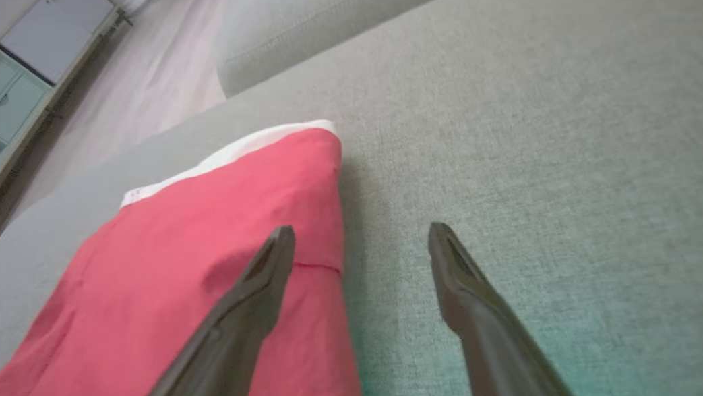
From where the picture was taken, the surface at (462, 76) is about 19.8 centimetres away.
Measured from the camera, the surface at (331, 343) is 11.9 centimetres away.
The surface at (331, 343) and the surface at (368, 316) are 3.0 centimetres apart.
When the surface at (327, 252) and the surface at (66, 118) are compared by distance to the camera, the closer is the surface at (327, 252).
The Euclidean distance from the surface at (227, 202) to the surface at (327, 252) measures 5.4 centimetres.
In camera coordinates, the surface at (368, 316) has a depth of 14.5 centimetres.
